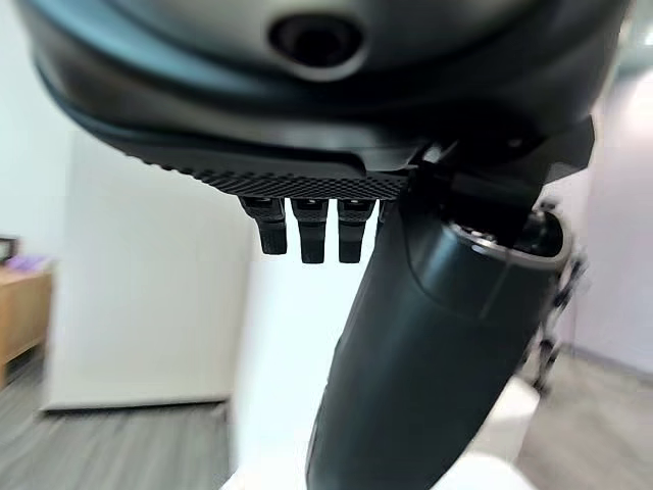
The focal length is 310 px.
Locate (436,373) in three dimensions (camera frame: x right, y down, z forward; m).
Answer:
(0.020, 0.025, 0.066)

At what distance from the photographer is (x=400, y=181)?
71mm

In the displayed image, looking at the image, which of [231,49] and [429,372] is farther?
[429,372]

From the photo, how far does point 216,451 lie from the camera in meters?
0.93

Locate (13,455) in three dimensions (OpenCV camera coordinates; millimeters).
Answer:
(-937, 570, 854)

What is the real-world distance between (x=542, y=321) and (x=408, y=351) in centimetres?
2.6

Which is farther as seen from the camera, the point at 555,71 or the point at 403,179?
the point at 403,179

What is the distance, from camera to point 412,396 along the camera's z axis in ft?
0.23

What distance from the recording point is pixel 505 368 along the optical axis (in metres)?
0.07

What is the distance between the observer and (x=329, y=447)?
0.260 feet

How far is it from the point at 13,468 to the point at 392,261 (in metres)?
1.33

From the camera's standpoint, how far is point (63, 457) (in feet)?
2.85

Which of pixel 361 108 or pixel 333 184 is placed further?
pixel 333 184

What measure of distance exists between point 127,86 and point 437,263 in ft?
0.19

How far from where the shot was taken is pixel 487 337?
0.06 m

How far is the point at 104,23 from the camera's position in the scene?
40mm

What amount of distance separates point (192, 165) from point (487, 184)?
0.06 m

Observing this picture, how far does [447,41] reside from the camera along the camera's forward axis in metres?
0.04

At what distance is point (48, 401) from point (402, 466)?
1408 millimetres

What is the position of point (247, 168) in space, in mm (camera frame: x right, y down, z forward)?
(-20, -19, 66)

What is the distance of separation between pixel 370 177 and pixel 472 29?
3.3 cm
